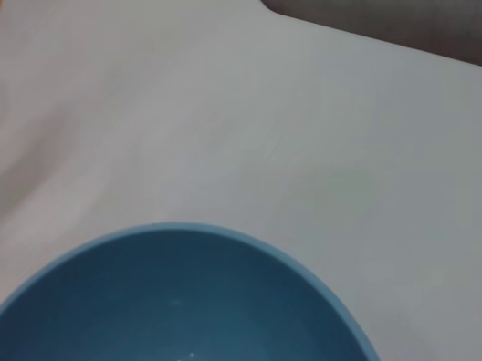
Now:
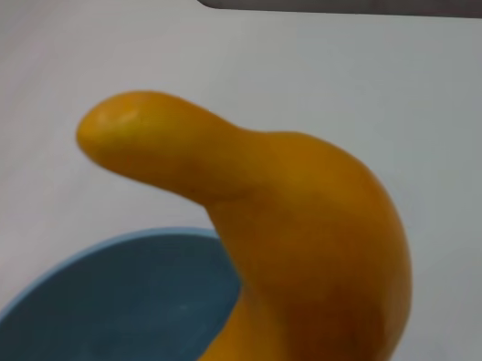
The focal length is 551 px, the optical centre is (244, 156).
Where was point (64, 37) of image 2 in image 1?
[128, 11]
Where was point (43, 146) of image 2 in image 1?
[99, 115]
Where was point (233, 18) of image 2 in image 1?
[294, 27]
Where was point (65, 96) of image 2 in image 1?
[124, 70]
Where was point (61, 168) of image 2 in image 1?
[115, 139]
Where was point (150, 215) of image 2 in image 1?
[194, 202]
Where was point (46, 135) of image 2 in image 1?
[103, 104]
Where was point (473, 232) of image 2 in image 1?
out of view
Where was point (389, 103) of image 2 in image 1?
[432, 142]
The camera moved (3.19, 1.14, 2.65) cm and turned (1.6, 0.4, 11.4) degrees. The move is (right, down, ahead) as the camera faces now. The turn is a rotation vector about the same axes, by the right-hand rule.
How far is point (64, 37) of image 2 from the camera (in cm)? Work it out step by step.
In image 1: (128, 11)
Lens distortion: small
Corrected for the turn = (128, 11) rotated by (-1.6, -0.4, -11.4) degrees = (100, 53)
Disparity in x = 100 − 64 = 36 px
Pixels from centre = 100 − 244 = -144 px
Depth = (focal length × move right − pixels from centre × move ahead) ÷ disparity = (551 × 3.19 − (-144) × 2.65) ÷ 36 = (1757.69 − (-381.6)) ÷ 36 = 2139.29 ÷ 36 = 59.4 cm
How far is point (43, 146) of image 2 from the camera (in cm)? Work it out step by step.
In image 1: (99, 115)
Lens distortion: small
Corrected for the turn = (99, 115) rotated by (-1.6, -0.4, -11.4) degrees = (91, 160)
Disparity in x = 91 − 43 = 48 px
Pixels from centre = 91 − 244 = -153 px
Depth = (focal length × move right − pixels from centre × move ahead) ÷ disparity = (551 × 3.19 − (-153) × 2.65) ÷ 48 = (1757.69 − (-405.45)) ÷ 48 = 2163.14 ÷ 48 = 45.1 cm
